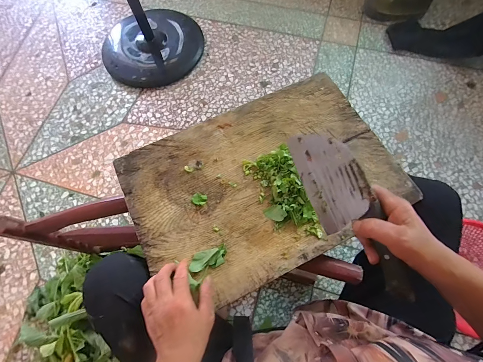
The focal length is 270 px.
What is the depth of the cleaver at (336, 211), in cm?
36.4
